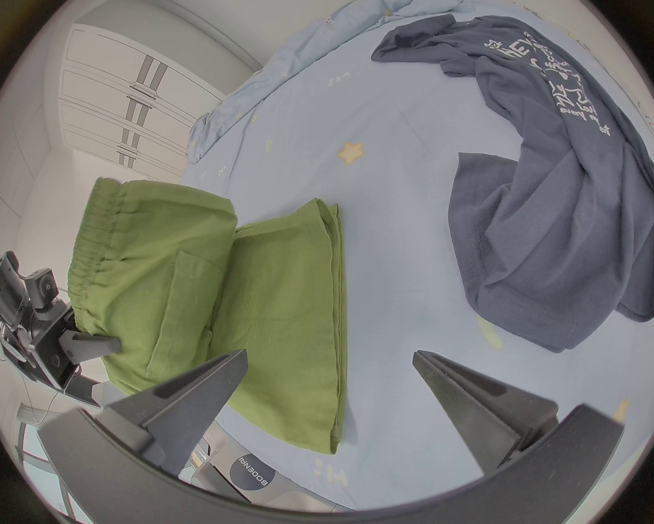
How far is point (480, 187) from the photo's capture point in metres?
0.117

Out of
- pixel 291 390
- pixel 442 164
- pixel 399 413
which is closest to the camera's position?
pixel 399 413

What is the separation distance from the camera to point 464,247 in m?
0.121

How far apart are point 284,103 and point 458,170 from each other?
17.93 inches

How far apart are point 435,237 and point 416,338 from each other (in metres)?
0.087

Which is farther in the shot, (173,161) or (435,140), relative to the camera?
(173,161)

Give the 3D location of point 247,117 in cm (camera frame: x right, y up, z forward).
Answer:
(-27.8, 50.3, 50.3)

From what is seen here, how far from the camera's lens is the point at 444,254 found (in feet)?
0.446

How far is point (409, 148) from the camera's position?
17.2 centimetres

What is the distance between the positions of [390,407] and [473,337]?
0.092 meters

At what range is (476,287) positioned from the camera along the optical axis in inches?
4.37

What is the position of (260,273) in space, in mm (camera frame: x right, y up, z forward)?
(-93, -16, 245)

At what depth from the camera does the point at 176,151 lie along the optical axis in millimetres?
1247

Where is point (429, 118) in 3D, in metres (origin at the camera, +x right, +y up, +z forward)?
(0.120, 0.170, 0.163)

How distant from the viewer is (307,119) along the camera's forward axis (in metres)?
0.287

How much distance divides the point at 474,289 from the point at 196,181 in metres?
0.934

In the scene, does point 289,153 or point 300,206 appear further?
point 289,153

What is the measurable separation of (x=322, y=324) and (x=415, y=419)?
0.126 meters

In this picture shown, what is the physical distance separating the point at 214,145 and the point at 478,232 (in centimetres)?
96.1

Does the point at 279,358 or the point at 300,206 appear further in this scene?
the point at 300,206

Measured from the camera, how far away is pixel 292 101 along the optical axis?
1.136 feet

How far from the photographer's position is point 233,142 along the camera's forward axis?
0.494 m

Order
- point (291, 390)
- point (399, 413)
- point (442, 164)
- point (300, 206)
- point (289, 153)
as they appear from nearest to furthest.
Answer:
point (399, 413) → point (442, 164) → point (291, 390) → point (300, 206) → point (289, 153)
